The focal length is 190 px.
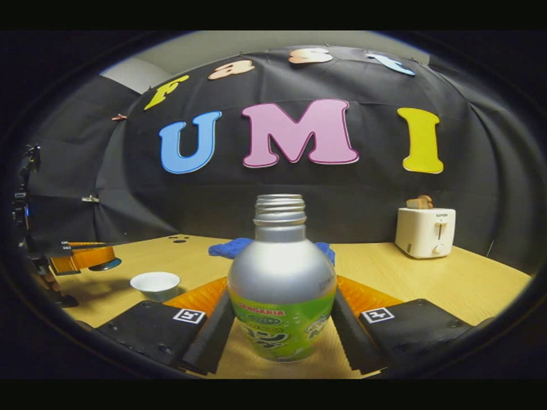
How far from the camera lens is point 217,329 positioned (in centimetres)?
6.9

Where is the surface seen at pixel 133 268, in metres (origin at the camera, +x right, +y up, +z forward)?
(-0.373, -0.184, 0.345)

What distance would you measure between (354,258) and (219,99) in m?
0.781

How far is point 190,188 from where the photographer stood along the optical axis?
2.130ft

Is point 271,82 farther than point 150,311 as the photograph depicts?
Yes

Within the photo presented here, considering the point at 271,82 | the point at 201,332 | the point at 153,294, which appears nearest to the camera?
the point at 201,332

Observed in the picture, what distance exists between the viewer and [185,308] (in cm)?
7.5

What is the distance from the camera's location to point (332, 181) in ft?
1.748

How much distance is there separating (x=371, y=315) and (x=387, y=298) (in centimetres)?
2.8

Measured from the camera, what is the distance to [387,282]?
0.871ft

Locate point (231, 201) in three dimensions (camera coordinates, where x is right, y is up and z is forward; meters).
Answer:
(-0.152, 0.015, 0.636)

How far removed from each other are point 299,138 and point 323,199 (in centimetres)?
23.2

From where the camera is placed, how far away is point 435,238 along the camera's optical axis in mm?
294

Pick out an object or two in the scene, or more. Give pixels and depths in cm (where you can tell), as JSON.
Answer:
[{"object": "toaster", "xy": [425, 232], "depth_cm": 31.1}, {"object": "teacup", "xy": [155, 283]}, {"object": "green label", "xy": [281, 329], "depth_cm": 8.1}]

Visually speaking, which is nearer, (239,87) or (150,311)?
(150,311)

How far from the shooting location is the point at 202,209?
66.7cm

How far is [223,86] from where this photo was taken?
0.576 m

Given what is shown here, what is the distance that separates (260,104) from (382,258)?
0.676 meters
